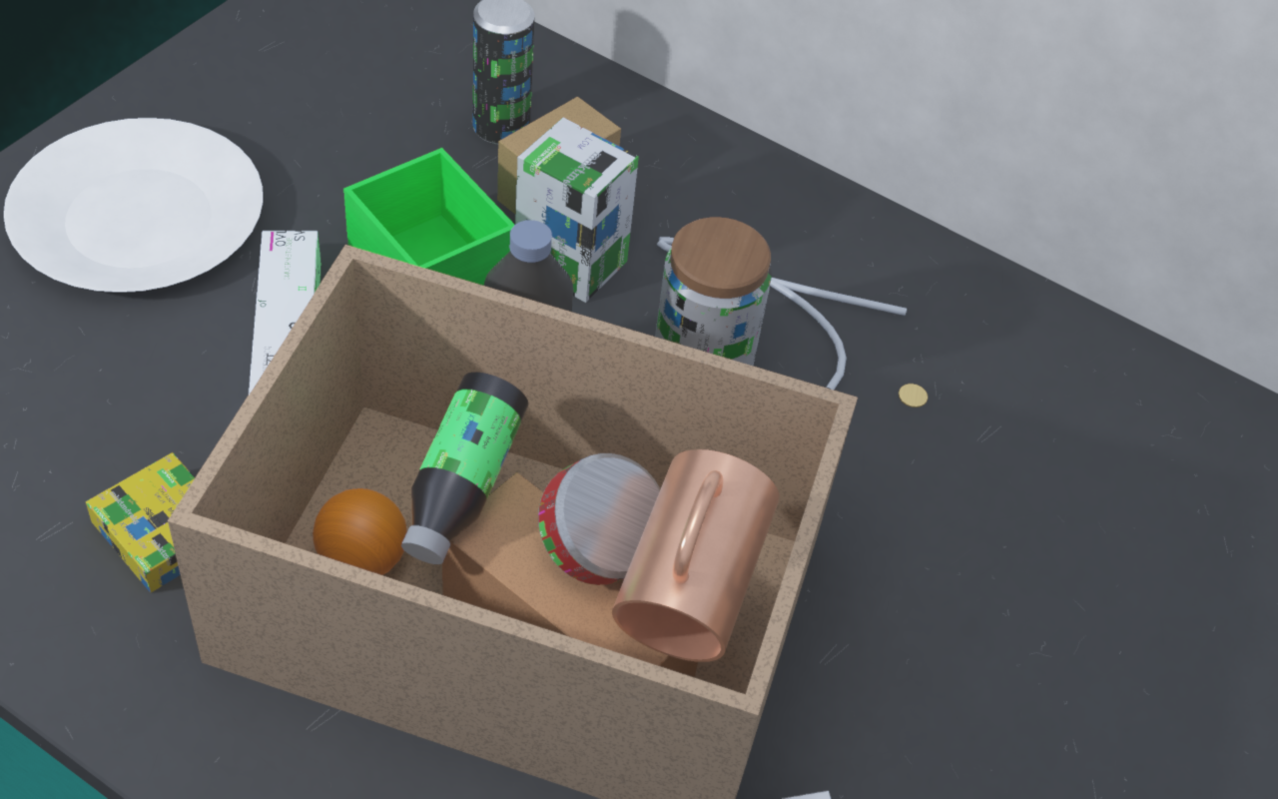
Is the bottle located at column 462, row 463 at a shallower depth than the bin located at column 428, row 219? Write 1 for yes and 0 for no. 1
From this vantage point, how far off is the coin located at column 913, row 396? Reply in plain English. Estimated at 1.34 meters.
What's the depth of the surface at column 566, row 798 in this frame? Reply in plain English. Maybe 1.09 meters.
Tell which is farther away: the surface at column 858, row 528 or the can located at column 596, row 516. Reply in plain English. I'd go with the surface at column 858, row 528.
Along the viewing direction, how far away is the surface at column 680, row 392? Reply in plain English. Somewhere near 1.15 meters.
